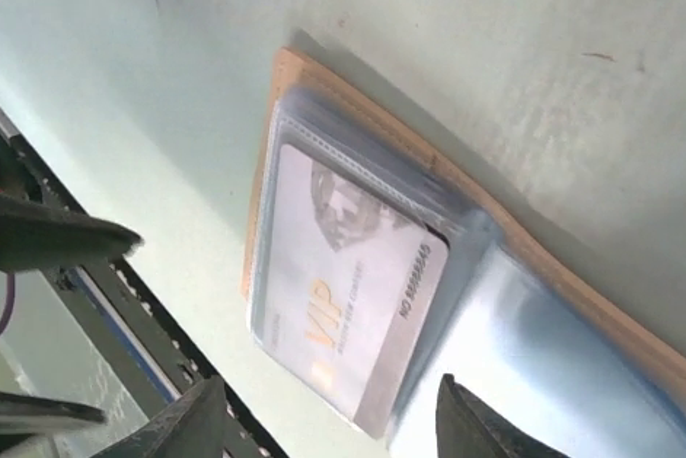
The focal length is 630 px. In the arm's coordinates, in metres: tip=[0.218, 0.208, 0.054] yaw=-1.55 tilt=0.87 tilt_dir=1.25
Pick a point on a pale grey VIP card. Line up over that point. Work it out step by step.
Pale grey VIP card: pixel (354, 261)
Going straight down, the gripper lands at: (415, 340)
Offset right in the image ≈ -0.020 m
Offset up in the image ≈ 0.016 m
Image right, in the arm's axes = (cos(yaw), sin(yaw)) = (cos(-1.55), sin(-1.55)) = (0.021, -1.000)
Image up, in the arm's axes = (-sin(yaw), cos(yaw)) = (1.000, 0.021)
Move = offset right × image right + offset up × image up = -0.020 × (0.021, -1.000) + 0.016 × (1.000, 0.021) = (0.016, 0.020) m
Target = tip + move = (0.218, 0.208) + (0.016, 0.020) = (0.234, 0.228) m
Length of the move = √(0.016² + 0.020²) = 0.026 m
Lined up already (within 0.02 m)? 0.026 ≥ 0.02, so no
